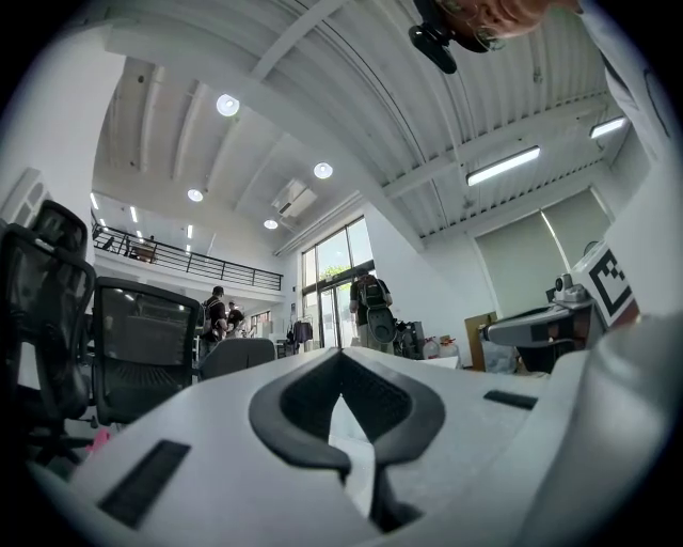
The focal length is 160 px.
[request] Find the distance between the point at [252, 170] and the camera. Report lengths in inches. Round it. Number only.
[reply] 177
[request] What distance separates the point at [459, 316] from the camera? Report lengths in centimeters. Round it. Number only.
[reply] 272
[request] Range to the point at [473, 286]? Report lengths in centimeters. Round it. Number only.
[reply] 268
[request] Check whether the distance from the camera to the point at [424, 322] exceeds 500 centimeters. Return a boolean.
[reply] false
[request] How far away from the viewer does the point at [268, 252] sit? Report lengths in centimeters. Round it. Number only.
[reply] 700
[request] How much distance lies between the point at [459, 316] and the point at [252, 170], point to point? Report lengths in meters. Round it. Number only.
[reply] 7.06
